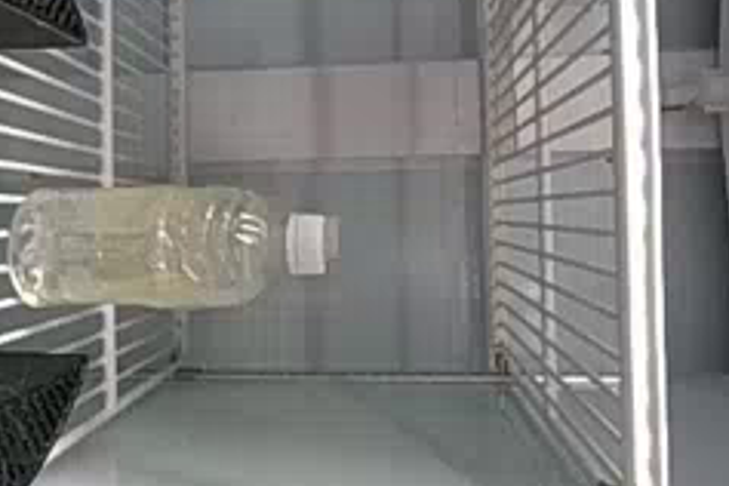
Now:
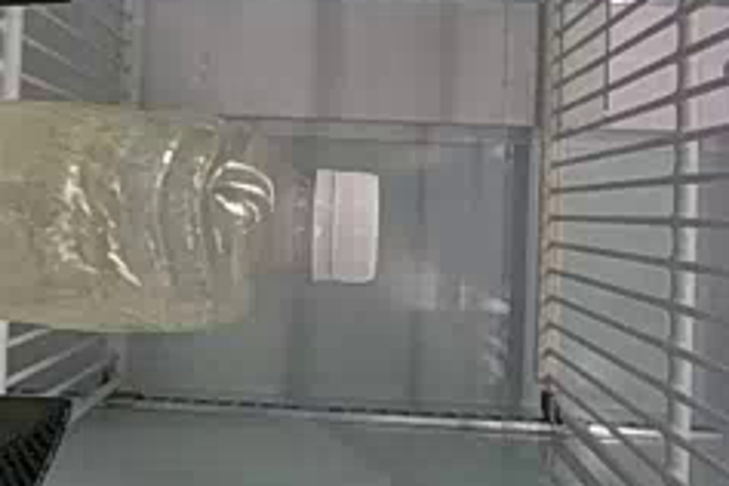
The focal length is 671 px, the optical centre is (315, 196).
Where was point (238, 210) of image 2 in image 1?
[247, 240]
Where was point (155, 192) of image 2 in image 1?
[203, 233]
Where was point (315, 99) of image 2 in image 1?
[315, 145]
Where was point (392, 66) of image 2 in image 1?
[371, 116]
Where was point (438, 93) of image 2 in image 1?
[407, 134]
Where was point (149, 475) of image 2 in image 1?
[209, 415]
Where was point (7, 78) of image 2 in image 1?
[105, 159]
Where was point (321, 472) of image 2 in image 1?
[326, 409]
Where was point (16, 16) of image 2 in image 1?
[109, 120]
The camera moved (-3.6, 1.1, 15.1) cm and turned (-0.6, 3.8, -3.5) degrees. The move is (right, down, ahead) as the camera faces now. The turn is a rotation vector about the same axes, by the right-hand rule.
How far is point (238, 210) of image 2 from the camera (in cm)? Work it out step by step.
Match in image 1: (247, 240)
Lens distortion: small
Corrected for the turn = (247, 240) rotated by (0.6, -3.8, 3.5) degrees = (199, 228)
Parallax in x = 199 − 238 = -39 px
Pixels from centre = 199 − 315 = -116 px
Depth = (focal length × move right − pixels from centre × move ahead) ÷ parallax = (671 × (-3.6) − (-116) × 15.1) ÷ (-39) = (-2415.6 − (-1751.6)) ÷ (-39) = -664 ÷ (-39) = 17.0 cm
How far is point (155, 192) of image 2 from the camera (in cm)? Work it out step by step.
Match in image 1: (203, 233)
Lens distortion: small
Corrected for the turn = (203, 233) rotated by (0.6, -3.8, 3.5) degrees = (155, 218)
Parallax in y = 218 − 192 = 26 px
Pixels from centre = 218 − 196 = 22 px
Depth = (focal length × move down − pixels from centre × move ahead) ÷ parallax = (671 × 1.1 − 22 × 15.1) ÷ 26 = (738.1 − 332.2) ÷ 26 = 405.9 ÷ 26 = 15.6 cm
